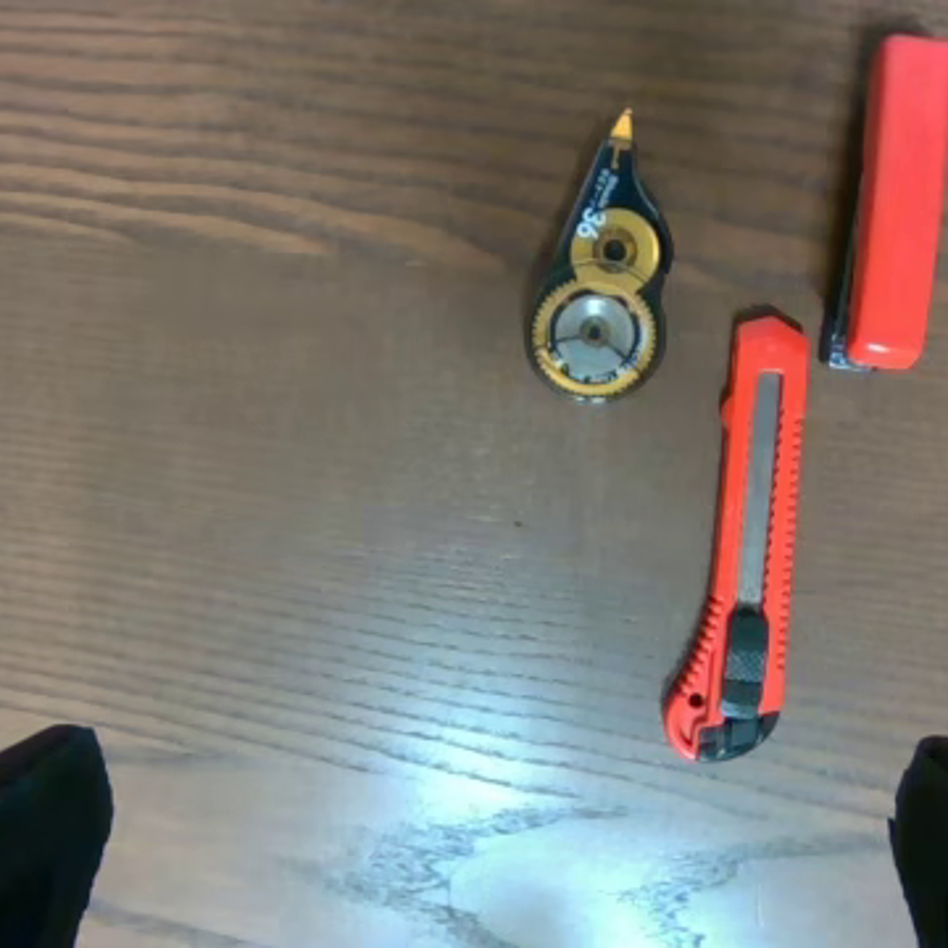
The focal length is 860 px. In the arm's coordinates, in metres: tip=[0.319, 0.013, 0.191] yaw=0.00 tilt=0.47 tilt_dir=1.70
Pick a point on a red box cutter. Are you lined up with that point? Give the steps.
Red box cutter: at (728, 688)
Where the gripper would land: (530, 578)
Offset right in the picture ≈ 0.066 m
Offset up in the picture ≈ -0.033 m
Picture right, in the arm's axes = (cos(yaw), sin(yaw)) = (cos(0.00), sin(0.00)) = (1.000, 0.000)
Picture up, in the arm's axes = (-sin(yaw), cos(yaw)) = (0.000, 1.000)
Move = offset right · picture right + offset up · picture up = 0.066 · (1.000, 0.000) + (-0.033) · (0.000, 1.000) = (0.066, -0.033) m
Goal = tip + move = (0.319, 0.013) + (0.066, -0.033) = (0.385, -0.020) m
Length of the move = √(0.066² + (-0.033)²) = 0.074 m
Lined up (within 0.02 m)? 0.074 ≥ 0.02, so no
